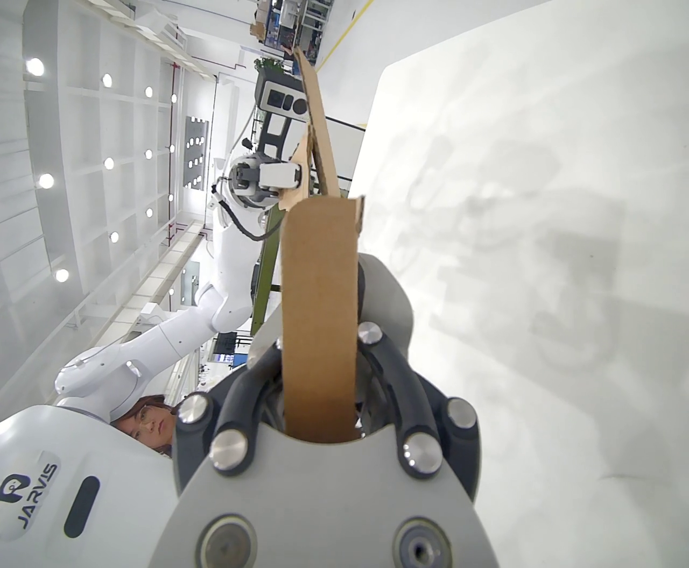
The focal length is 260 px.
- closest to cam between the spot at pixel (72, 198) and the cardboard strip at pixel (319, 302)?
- The cardboard strip at pixel (319, 302)
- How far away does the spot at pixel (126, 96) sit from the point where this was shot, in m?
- About 4.66 m
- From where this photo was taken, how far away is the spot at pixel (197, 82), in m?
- About 5.74 m
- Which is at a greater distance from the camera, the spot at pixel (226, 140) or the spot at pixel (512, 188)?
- The spot at pixel (226, 140)
